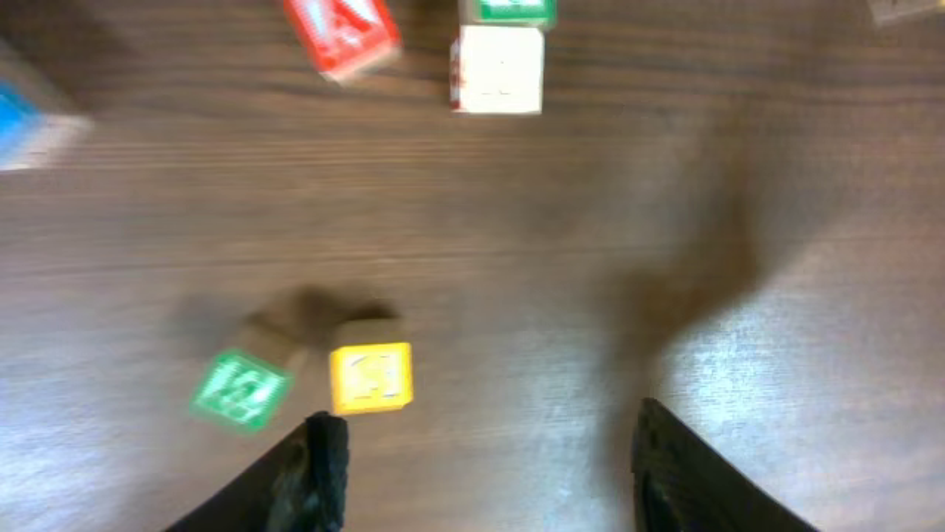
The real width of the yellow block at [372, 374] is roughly 3 centimeters.
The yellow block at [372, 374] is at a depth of 21 centimeters.
